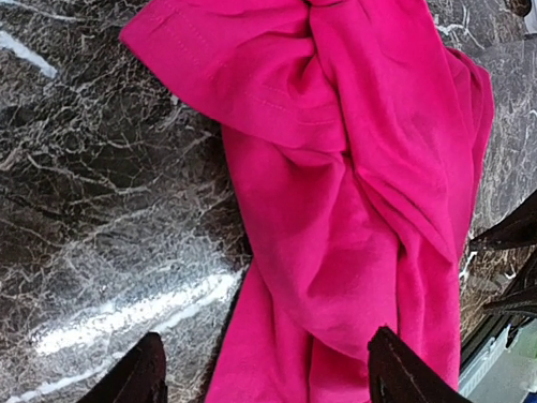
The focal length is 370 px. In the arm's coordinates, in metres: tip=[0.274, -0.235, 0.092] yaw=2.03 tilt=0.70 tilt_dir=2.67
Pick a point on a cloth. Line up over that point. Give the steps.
Cloth: at (306, 46)
Where the gripper would land: (170, 271)
Gap right in the picture ≈ 0.056 m
Gap up in the picture ≈ 0.100 m
Picture right, in the arm's axes = (cos(yaw), sin(yaw)) = (cos(2.03), sin(2.03)) = (-0.443, 0.896)
Picture up, in the arm's axes = (-sin(yaw), cos(yaw)) = (-0.896, -0.443)
Move = gap right · picture right + gap up · picture up = 0.056 · (-0.443, 0.896) + 0.100 · (-0.896, -0.443) = (-0.114, 0.006) m
Target = tip + move = (0.274, -0.235) + (-0.114, 0.006) = (0.160, -0.229) m
Length of the move = √((-0.114)² + 0.006²) = 0.114 m
Already lined up (within 0.02 m)? 0.114 ≥ 0.02, so no
